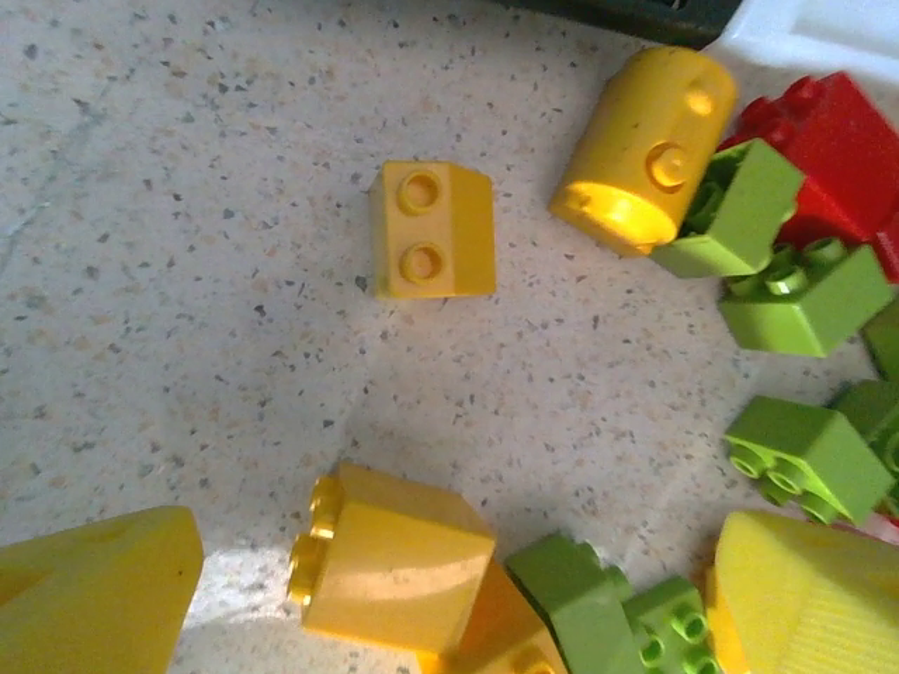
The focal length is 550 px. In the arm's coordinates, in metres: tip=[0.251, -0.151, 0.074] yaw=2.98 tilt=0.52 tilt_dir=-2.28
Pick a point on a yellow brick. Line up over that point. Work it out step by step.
Yellow brick: pixel (395, 565)
Spot straight below the gripper: (392, 449)
Gap right in the picture ≈ -0.005 m
Gap up in the picture ≈ -0.020 m
Picture right, in the arm's axes = (cos(yaw), sin(yaw)) = (cos(2.98), sin(2.98)) = (-0.987, 0.161)
Picture up, in the arm's axes = (-sin(yaw), cos(yaw)) = (-0.161, -0.987)
Move = gap right · picture right + gap up · picture up = -0.005 · (-0.987, 0.161) + (-0.020) · (-0.161, -0.987) = (0.008, 0.019) m
New position = tip + move = (0.251, -0.151) + (0.008, 0.019) = (0.259, -0.132) m
Length of the move = √(0.008² + 0.019²) = 0.021 m
Already lined up (within 0.02 m)? 0.021 ≥ 0.02, so no
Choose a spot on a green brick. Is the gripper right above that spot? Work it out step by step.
Green brick: pixel (604, 607)
Spot straight below the gripper: (392, 449)
Gap right in the picture ≈ 0.051 m
Gap up in the picture ≈ -0.038 m
Picture right, in the arm's axes = (cos(yaw), sin(yaw)) = (cos(2.98), sin(2.98)) = (-0.987, 0.161)
Picture up, in the arm's axes = (-sin(yaw), cos(yaw)) = (-0.161, -0.987)
Move = gap right · picture right + gap up · picture up = 0.051 · (-0.987, 0.161) + (-0.038) · (-0.161, -0.987) = (-0.044, 0.046) m
New position = tip + move = (0.251, -0.151) + (-0.044, 0.046) = (0.207, -0.105) m
Length of the move = √((-0.044)² + 0.046²) = 0.064 m
Lined up (within 0.02 m)? 0.064 ≥ 0.02, so no
